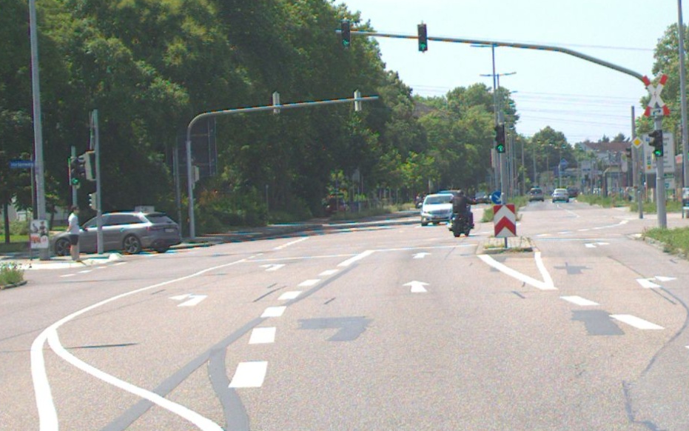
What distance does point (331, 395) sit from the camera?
1907cm

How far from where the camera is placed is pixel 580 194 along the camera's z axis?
194 ft

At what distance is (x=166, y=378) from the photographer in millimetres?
21708

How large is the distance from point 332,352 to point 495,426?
7604 mm

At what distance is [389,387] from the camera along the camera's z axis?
19817mm

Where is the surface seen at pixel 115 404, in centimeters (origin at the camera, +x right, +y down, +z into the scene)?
(-172, 141, 1919)

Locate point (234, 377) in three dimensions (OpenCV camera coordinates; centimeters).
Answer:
(-92, 135, 2132)

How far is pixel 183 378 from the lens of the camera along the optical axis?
21.6m

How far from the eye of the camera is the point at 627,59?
248 feet

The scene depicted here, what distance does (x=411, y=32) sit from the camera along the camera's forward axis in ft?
250

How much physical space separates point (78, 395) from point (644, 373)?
4540 millimetres

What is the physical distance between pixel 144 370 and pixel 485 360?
310 cm

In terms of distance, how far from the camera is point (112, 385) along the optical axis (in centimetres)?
2112

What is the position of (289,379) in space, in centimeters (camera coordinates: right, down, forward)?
(-44, 133, 2079)

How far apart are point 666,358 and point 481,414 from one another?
4.99 meters

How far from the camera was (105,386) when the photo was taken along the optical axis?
21215 mm
